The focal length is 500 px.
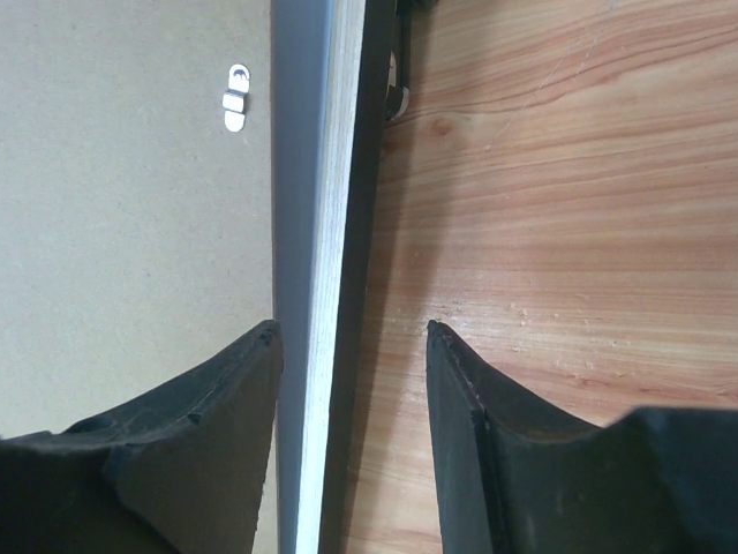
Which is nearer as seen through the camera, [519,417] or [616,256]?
[519,417]

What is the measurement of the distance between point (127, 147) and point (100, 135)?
1.8 centimetres

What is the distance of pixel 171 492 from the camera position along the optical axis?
0.230 ft

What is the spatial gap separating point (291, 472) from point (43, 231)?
7.56 inches

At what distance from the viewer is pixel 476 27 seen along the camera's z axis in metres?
0.217

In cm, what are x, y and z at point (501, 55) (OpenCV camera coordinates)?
(5.7, -9.5, 21.2)

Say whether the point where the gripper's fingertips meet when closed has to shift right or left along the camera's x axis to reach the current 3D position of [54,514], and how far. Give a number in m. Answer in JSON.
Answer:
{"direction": "left", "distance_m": 0.026}

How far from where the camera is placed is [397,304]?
9.89 inches

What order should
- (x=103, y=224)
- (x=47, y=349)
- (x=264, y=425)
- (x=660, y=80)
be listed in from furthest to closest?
(x=47, y=349), (x=103, y=224), (x=660, y=80), (x=264, y=425)

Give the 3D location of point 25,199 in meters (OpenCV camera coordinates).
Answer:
(-0.192, -0.044, 0.274)

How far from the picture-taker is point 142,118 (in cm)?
22.8

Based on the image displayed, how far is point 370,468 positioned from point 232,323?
11.0cm

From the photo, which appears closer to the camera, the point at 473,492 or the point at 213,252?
the point at 473,492

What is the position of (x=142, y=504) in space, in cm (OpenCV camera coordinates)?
(-2.9, 2.9, 6.2)

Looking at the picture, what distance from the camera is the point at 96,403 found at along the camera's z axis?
0.299 meters

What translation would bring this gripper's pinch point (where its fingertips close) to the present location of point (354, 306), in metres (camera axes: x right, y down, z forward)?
(0.000, -0.004, 0.069)

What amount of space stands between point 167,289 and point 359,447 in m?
0.132

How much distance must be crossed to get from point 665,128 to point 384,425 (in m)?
0.186

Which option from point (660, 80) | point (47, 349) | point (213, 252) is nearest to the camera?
point (660, 80)

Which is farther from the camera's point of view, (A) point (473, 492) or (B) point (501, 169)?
(B) point (501, 169)

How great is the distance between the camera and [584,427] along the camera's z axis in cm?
7.6

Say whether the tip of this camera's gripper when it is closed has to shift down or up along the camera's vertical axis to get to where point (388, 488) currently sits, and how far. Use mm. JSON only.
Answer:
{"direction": "down", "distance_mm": 96}

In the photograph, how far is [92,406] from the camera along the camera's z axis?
11.87 inches

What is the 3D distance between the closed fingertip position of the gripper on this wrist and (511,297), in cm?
9.9

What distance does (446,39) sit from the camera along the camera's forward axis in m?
0.225

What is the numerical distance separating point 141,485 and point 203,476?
2.3 cm

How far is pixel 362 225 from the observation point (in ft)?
0.693
